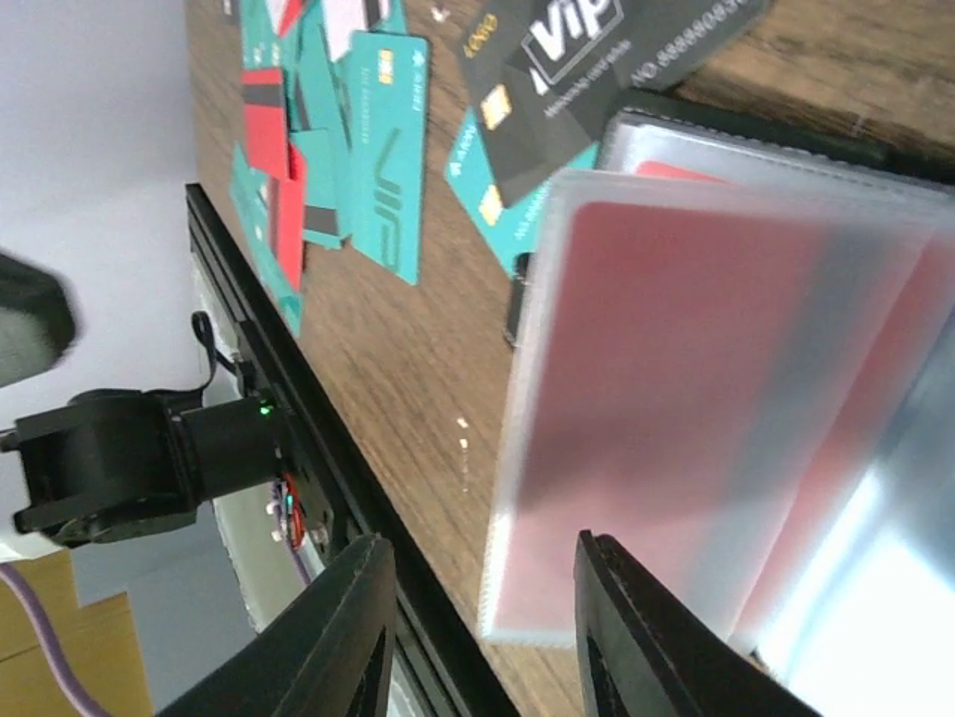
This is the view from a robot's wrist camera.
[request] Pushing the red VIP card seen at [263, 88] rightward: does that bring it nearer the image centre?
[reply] yes
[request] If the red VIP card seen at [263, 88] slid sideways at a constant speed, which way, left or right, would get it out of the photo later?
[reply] right
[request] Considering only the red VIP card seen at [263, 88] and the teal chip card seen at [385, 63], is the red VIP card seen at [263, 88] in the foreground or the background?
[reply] the background
